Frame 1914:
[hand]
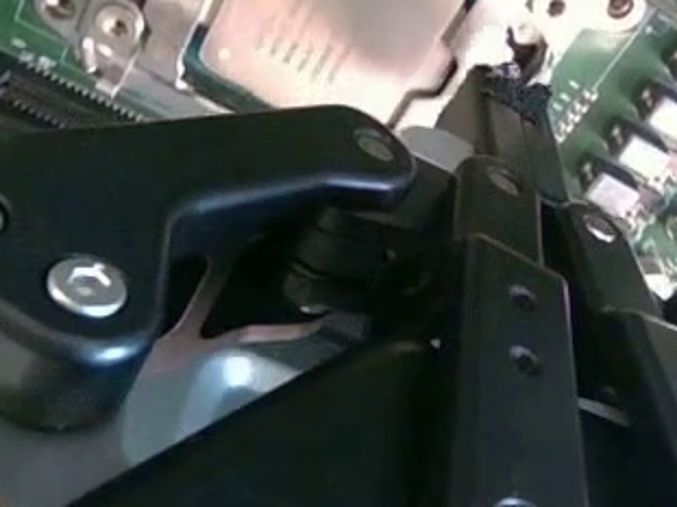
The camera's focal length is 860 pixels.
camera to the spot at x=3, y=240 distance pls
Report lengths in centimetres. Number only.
7.6

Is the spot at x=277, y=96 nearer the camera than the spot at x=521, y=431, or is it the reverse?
spot at x=521, y=431

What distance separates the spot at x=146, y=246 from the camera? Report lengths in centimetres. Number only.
8.2

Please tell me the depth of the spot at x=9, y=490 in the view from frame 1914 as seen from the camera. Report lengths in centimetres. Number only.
7.0

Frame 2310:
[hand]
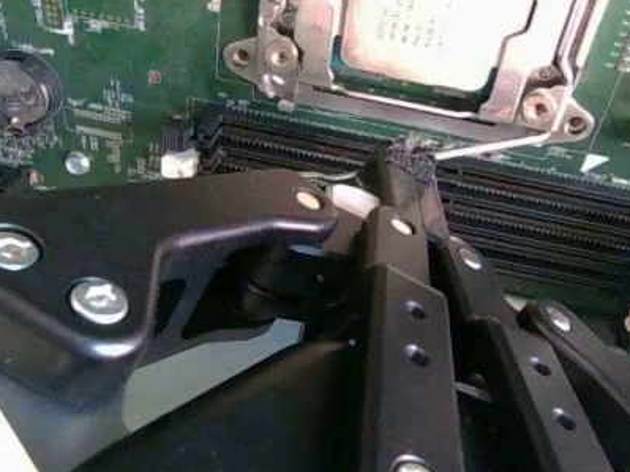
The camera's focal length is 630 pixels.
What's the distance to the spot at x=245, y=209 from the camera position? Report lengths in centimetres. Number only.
10.3

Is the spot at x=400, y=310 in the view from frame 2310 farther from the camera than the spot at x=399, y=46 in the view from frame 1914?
no

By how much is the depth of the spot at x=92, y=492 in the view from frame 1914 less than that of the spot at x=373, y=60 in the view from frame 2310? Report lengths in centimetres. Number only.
9.2

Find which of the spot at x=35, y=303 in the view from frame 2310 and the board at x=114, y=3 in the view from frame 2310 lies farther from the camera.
board at x=114, y=3 in the view from frame 2310

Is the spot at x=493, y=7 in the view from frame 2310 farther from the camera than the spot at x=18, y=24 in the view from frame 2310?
no

